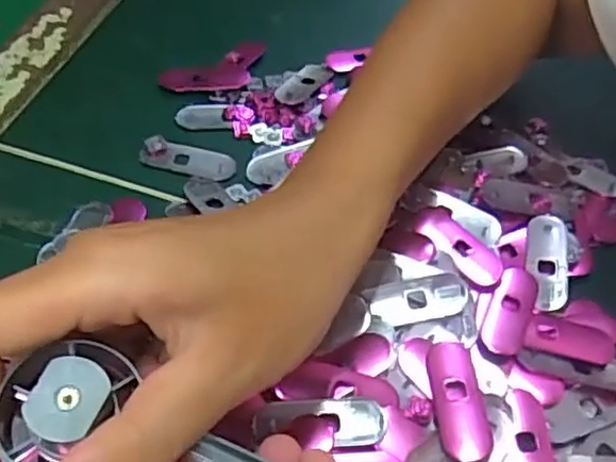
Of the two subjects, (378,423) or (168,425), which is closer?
(168,425)

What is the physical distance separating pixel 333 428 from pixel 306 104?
0.190 m

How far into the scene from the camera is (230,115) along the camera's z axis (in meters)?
0.380

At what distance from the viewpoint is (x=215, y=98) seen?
388mm

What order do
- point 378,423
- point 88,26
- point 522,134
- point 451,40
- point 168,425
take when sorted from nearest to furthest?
point 168,425, point 378,423, point 451,40, point 522,134, point 88,26

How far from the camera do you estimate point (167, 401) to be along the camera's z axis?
172 mm

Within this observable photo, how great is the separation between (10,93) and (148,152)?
0.304 ft

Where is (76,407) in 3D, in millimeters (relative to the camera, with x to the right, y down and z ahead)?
(-57, 44, 169)

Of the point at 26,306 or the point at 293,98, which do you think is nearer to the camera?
the point at 26,306

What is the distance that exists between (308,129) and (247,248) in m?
0.182

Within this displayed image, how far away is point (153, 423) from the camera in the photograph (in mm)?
169

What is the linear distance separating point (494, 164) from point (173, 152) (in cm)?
16.7

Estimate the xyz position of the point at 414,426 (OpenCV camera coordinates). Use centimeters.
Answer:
(4.1, 7.5, 26.4)

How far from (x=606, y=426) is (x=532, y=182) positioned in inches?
4.92

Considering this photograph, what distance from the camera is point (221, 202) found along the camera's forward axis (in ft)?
1.119

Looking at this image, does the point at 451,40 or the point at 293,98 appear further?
the point at 293,98

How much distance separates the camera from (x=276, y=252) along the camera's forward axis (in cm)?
20.4

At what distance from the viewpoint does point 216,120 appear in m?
0.376

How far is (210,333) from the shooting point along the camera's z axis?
0.188 meters

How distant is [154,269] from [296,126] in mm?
203

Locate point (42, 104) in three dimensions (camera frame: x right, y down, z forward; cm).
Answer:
(-14.7, -6.9, 37.6)

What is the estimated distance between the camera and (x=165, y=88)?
15.24 inches

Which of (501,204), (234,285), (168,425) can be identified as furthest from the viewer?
(501,204)
